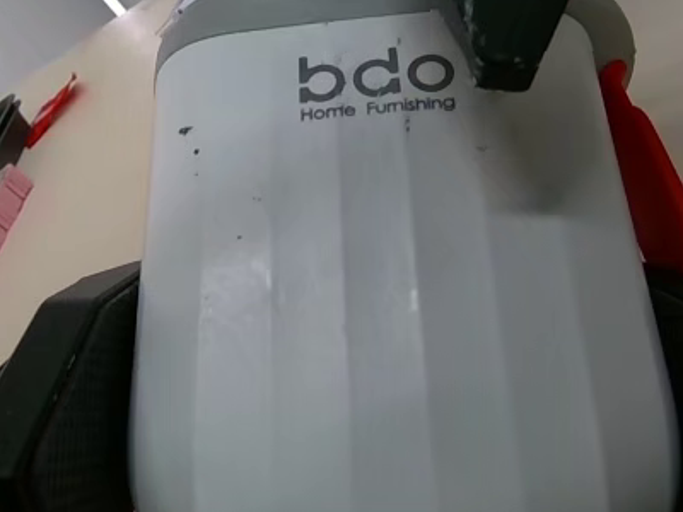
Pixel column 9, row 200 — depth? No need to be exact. 437 millimetres
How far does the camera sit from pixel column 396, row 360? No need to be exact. 68 millimetres
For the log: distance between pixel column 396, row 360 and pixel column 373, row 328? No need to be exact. 4 millimetres
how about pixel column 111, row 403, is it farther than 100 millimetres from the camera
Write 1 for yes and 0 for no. 0
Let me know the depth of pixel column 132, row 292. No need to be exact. 83 millimetres
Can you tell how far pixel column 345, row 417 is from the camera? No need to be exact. 66 millimetres
